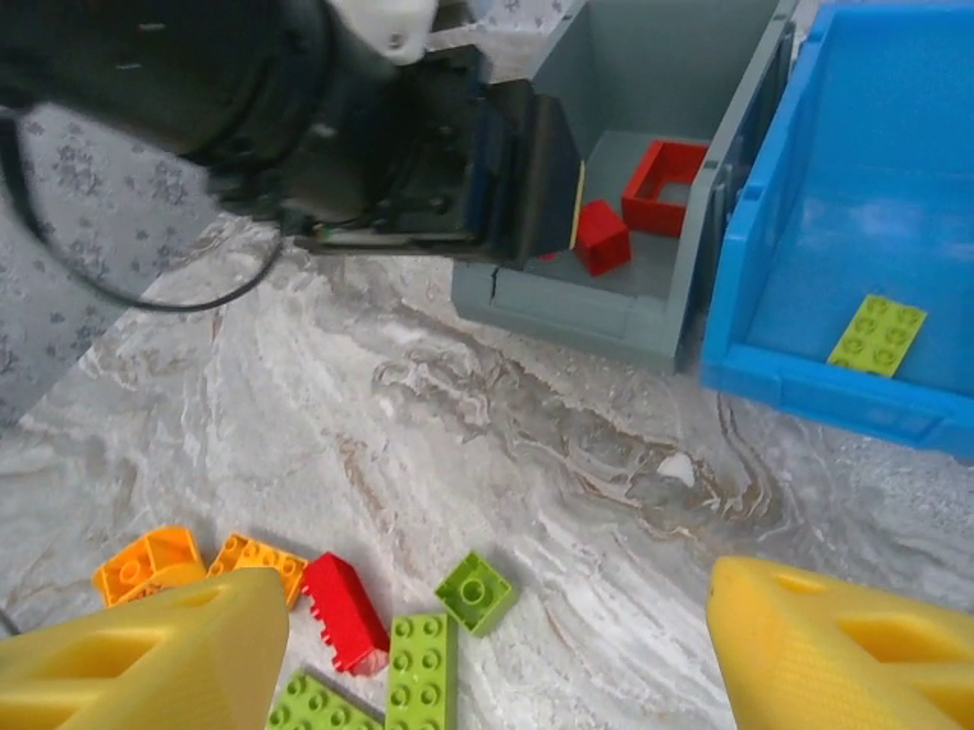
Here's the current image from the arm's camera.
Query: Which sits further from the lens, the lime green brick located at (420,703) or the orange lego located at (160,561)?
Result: The orange lego
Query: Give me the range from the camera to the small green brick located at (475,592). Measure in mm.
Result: 322 millimeters
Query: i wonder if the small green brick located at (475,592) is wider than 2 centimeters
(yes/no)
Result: Yes
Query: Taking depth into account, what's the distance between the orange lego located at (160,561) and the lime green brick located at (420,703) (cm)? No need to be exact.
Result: 18 centimeters
